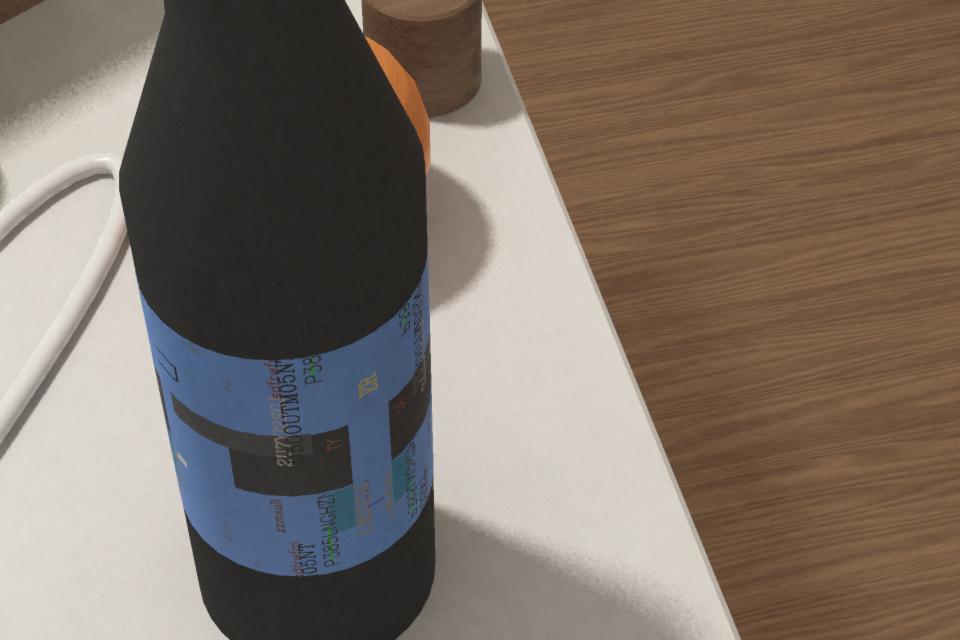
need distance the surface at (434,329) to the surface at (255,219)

about 0.185 meters

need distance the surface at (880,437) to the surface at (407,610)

about 1.275 meters

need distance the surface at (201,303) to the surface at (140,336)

about 0.171 meters

